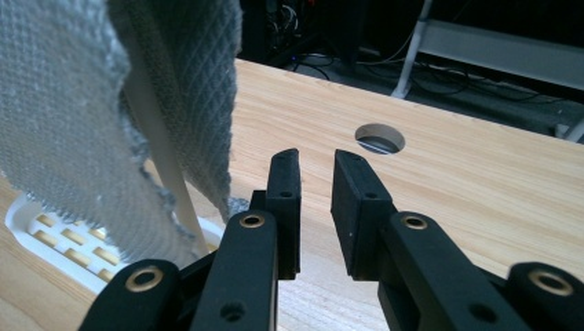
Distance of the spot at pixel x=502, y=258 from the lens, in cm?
Approx. 20.7cm.
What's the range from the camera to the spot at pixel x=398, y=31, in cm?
Approx. 166.8cm.
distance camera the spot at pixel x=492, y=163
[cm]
Approx. 27.6cm.
